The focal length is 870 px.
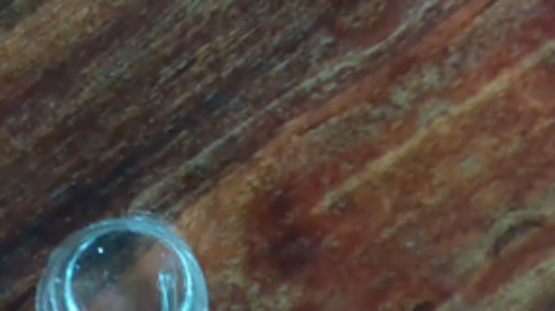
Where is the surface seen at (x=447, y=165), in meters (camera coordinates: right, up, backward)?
(0.105, -0.007, -0.561)

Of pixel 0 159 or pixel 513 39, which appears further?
pixel 513 39

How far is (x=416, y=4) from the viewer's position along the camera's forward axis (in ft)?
1.83

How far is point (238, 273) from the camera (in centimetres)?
54.4

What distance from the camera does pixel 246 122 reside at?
21.49 inches

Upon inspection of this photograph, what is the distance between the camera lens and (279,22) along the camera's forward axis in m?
0.55

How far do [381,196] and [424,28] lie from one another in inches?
4.15

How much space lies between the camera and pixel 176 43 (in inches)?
21.31

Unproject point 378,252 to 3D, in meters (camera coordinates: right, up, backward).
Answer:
(0.063, -0.061, -0.555)

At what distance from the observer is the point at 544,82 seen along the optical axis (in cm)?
56.8

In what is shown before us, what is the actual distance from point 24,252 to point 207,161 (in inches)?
5.03

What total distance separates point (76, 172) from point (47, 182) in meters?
0.02

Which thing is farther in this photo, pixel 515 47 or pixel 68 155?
pixel 515 47

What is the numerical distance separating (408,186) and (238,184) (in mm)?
106

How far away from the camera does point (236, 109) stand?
0.55m

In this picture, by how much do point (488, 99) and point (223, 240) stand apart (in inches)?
7.28

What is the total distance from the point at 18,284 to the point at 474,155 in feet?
0.97

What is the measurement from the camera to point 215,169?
0.54 metres

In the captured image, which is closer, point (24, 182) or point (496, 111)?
point (24, 182)

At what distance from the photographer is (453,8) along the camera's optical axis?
56.2 centimetres

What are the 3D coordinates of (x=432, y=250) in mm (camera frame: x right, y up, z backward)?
(97, -60, -559)
